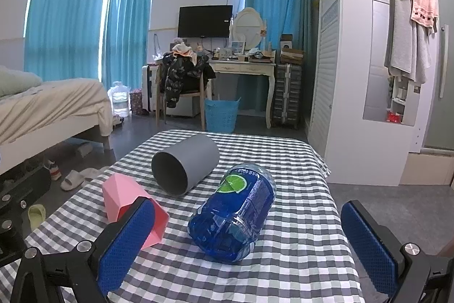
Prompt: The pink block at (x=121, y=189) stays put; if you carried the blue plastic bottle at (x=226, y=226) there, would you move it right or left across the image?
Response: Left.

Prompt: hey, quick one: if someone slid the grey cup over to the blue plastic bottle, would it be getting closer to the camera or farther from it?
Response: Closer.

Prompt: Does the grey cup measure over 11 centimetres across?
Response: No.

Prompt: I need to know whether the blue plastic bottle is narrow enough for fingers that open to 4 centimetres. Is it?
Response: No.

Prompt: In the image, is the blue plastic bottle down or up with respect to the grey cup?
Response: Down.

